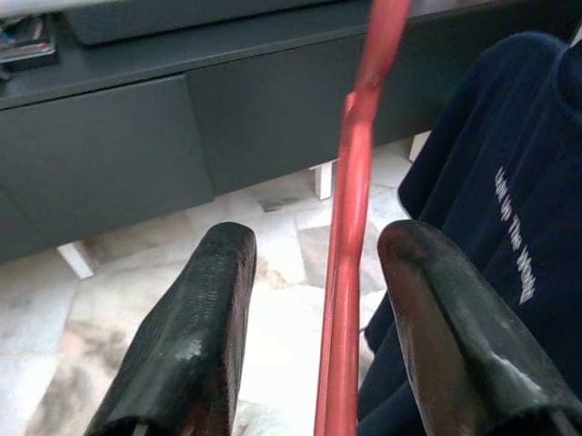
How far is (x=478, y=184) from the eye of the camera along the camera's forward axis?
0.959ft

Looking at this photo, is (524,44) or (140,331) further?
(524,44)

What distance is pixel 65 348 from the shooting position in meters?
0.862

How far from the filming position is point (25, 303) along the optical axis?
95.2cm

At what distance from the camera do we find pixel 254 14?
0.825 m

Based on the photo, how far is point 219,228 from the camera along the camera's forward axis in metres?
0.104

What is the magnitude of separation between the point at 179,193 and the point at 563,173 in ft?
2.486

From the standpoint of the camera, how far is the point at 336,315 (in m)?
0.109

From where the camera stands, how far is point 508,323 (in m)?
0.060

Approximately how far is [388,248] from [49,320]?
41.98 inches

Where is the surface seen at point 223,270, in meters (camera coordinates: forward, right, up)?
(0.073, -0.014, -0.010)

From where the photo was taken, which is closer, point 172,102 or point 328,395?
point 328,395

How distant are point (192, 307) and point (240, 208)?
1.127 m

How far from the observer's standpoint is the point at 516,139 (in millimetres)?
253

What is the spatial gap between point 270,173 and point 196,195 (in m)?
0.190

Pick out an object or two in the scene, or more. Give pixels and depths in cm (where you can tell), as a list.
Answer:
- red hanger (350, 246)
- navy shirt (492, 208): 27.5 cm
- dark cabinet (182, 136)

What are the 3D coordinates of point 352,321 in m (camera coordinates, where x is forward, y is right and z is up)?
(0.108, 0.017, -0.030)

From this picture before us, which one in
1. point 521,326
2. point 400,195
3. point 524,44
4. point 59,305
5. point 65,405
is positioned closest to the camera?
point 521,326
